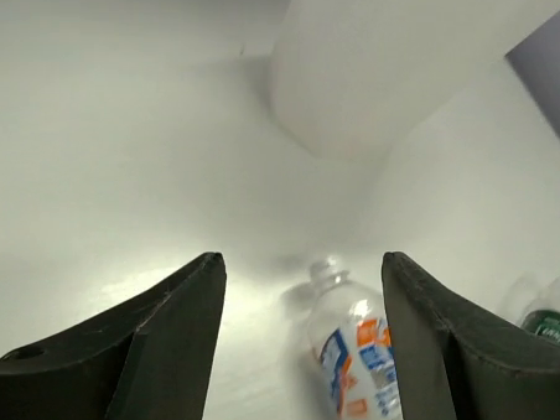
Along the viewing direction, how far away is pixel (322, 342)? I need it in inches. around 14.1 inches
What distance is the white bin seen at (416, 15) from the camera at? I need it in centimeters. around 32.3 centimeters
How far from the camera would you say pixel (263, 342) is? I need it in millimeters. around 383 millimeters
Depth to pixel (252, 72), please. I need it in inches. around 20.3 inches
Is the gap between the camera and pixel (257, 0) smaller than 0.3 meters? no
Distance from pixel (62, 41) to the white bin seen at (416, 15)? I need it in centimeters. around 31.6 centimeters
